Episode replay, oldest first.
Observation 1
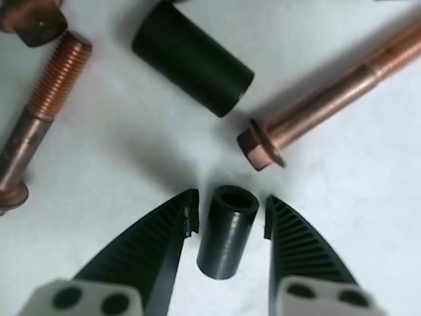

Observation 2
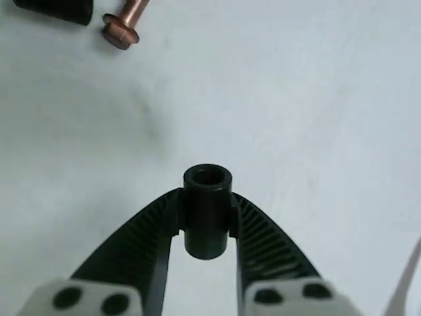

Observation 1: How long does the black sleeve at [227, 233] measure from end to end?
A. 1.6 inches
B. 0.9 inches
A. 1.6 inches
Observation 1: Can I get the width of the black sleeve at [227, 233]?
0.7 inches
